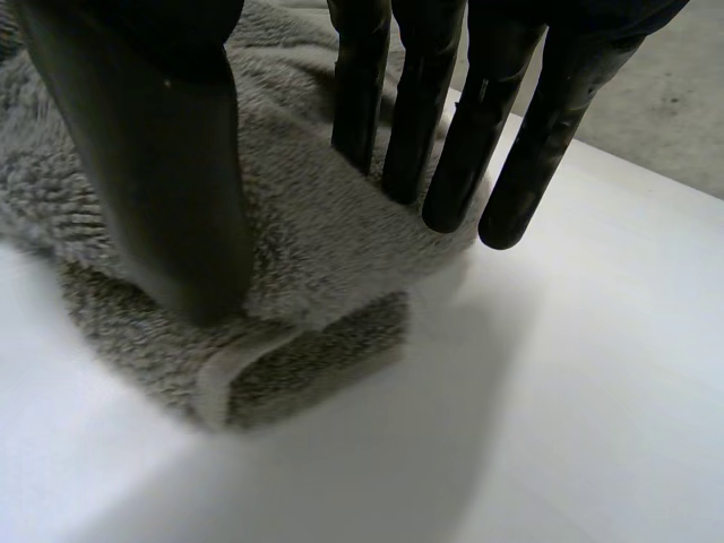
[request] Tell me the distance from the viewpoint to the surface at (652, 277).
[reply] 32.9 centimeters
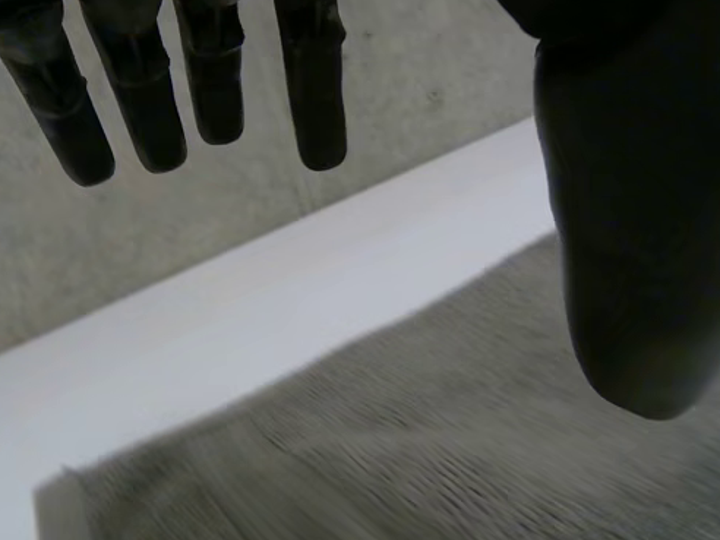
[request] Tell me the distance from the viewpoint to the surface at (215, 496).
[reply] 30.0 centimeters
